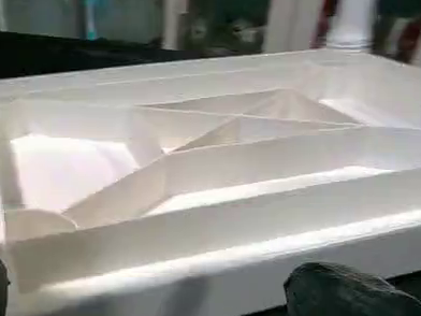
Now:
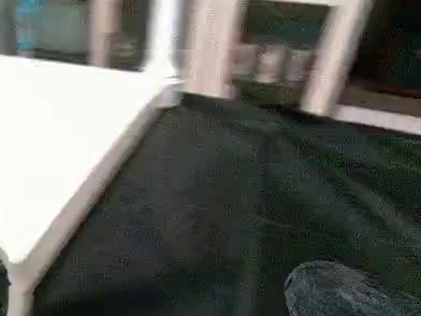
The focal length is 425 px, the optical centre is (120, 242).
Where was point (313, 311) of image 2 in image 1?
on the gripper
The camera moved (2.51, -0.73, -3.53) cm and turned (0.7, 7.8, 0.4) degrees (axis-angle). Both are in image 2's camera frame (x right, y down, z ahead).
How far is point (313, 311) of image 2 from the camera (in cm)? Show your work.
Same point in image 1: it moves with the camera, so can't triangulate
Depth ≈ 8.8 cm
